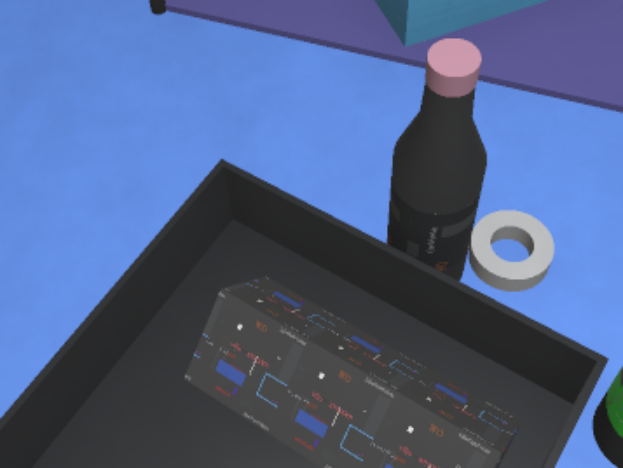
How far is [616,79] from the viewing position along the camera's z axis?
0.780 meters

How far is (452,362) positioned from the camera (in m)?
0.651

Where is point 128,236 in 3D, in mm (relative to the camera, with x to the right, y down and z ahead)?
(-150, 2, 719)

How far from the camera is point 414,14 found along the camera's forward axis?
778 mm

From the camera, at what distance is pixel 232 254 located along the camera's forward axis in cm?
70.4

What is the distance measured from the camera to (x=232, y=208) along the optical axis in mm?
707

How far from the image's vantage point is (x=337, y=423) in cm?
55.5

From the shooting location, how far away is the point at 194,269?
2.288 ft

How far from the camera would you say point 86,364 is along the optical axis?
616mm

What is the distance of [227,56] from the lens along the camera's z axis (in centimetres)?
82.1
